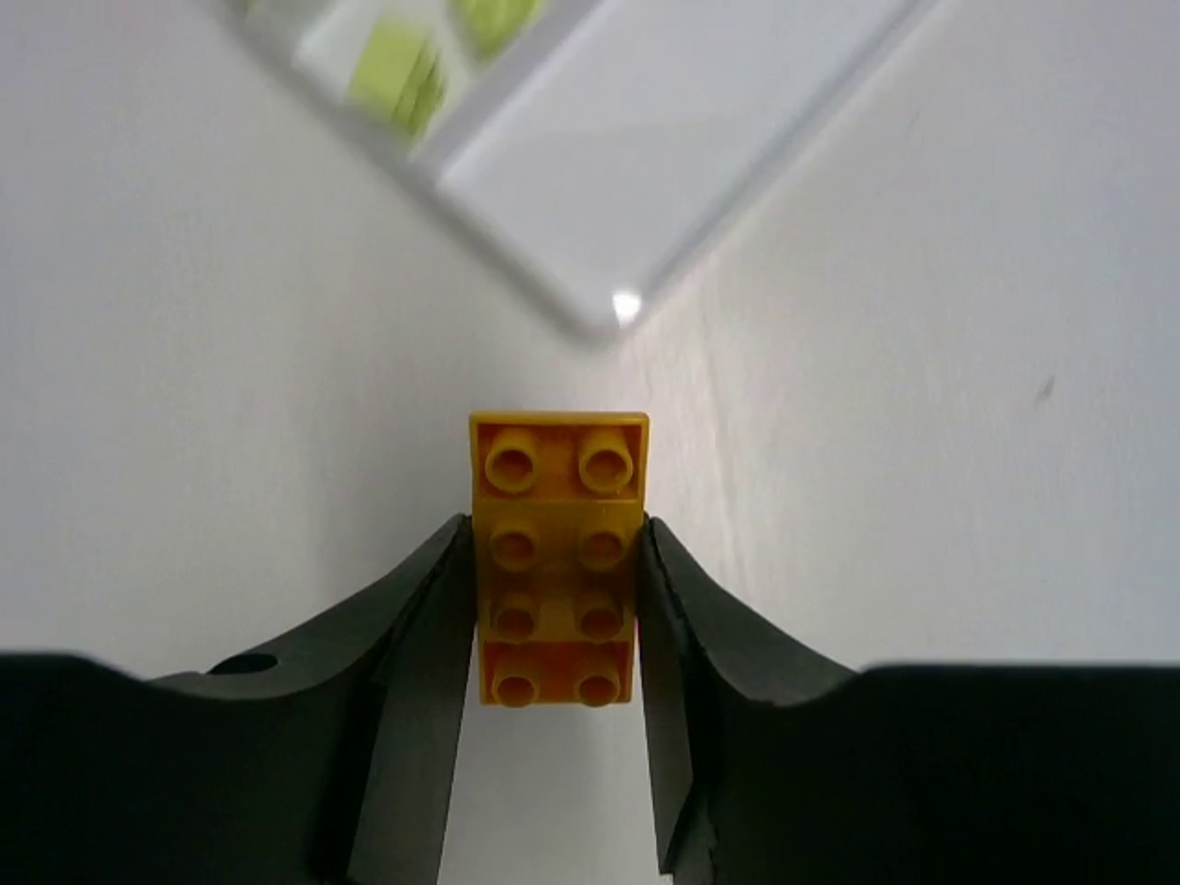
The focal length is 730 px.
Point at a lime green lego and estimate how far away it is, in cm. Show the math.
Position in the image: (399, 83)
Edge pixels: (362, 55), (443, 96)
Size in pixels = √((443 − 362)² + (96 − 55)²) = 91 px
Real size ≈ 3.4 cm
Distance from the camera = focal length × real size ÷ size in pixels = 730 × 3.4 ÷ 91 = 27.3 cm
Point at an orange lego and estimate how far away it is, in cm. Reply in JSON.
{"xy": [559, 478], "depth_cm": 12.9}
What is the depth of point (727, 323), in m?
0.293
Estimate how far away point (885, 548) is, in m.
0.293
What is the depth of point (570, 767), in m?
0.291
